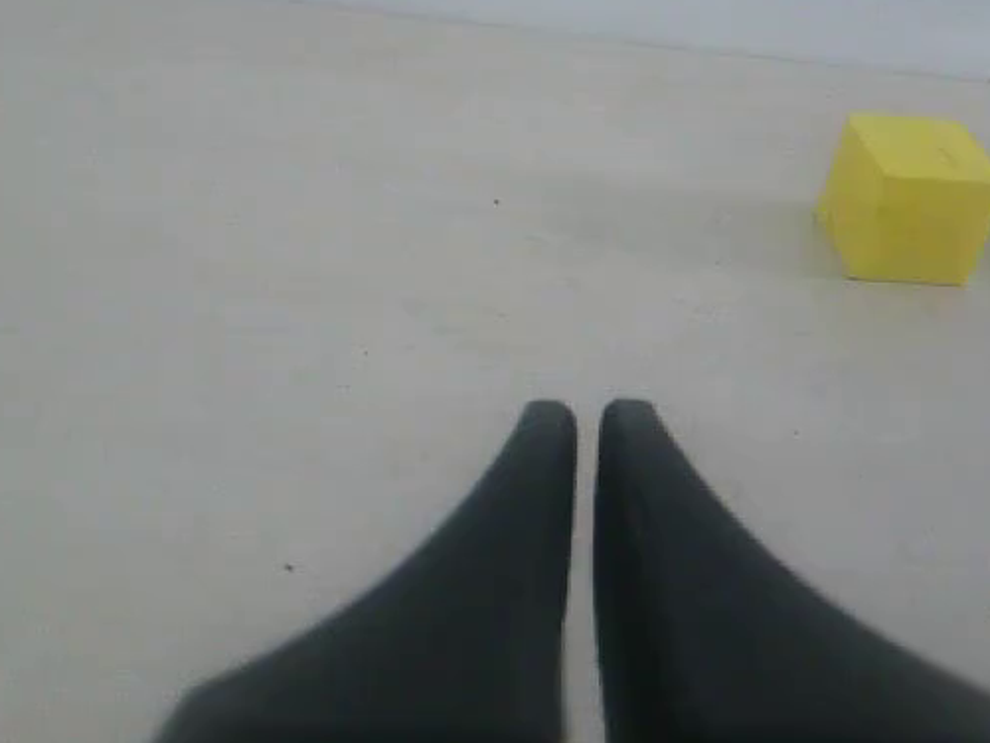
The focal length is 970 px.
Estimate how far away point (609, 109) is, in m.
0.602
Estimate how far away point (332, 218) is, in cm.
46.2
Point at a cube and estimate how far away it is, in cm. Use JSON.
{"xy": [911, 198], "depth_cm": 45.2}
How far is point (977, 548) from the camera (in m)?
0.343
